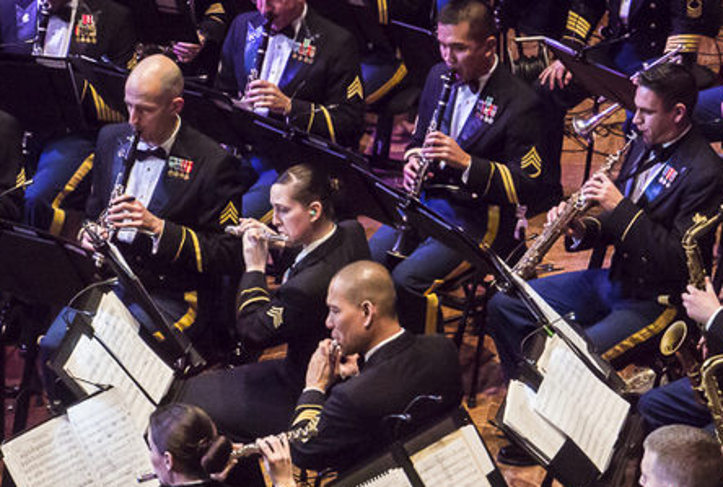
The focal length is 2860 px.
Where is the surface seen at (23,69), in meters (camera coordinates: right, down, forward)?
(-1.72, -0.89, 14.56)

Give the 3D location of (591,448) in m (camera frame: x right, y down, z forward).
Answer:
(0.82, 0.73, 10.13)

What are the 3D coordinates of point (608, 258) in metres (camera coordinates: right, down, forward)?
(1.44, 0.09, 16.66)

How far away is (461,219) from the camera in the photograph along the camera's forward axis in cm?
1414

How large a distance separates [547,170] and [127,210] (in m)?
2.65

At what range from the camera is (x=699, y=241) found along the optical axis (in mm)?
13146

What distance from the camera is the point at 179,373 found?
38.2 feet

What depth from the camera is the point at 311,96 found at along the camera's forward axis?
15.5m

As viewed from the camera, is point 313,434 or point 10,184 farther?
point 10,184

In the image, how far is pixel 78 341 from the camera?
443 inches

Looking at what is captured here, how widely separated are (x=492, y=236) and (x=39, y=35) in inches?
126

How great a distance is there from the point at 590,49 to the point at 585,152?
247 centimetres

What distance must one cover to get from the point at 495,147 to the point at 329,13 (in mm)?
2433

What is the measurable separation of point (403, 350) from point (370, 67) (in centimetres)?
618

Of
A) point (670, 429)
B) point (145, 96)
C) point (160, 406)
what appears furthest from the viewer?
point (145, 96)

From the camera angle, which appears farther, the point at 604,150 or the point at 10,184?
the point at 604,150

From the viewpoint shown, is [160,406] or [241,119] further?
[241,119]

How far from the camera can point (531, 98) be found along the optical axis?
46.3ft

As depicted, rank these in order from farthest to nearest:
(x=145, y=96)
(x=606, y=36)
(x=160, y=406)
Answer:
(x=606, y=36), (x=145, y=96), (x=160, y=406)

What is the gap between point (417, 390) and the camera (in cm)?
1074

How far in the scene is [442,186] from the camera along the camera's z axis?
14.1 metres

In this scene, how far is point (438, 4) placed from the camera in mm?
18098

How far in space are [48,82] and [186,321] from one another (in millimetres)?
1813
